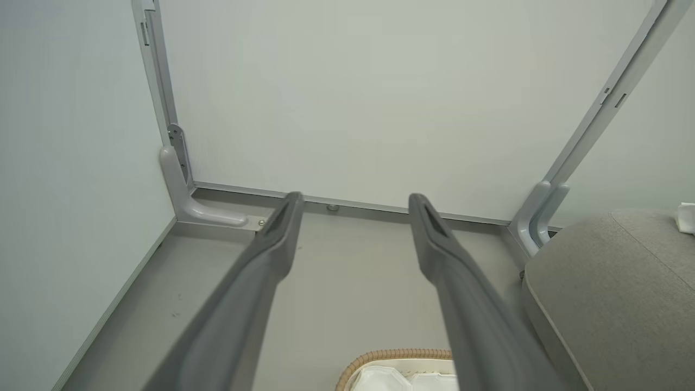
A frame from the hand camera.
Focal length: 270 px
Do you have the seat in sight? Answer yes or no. Yes.
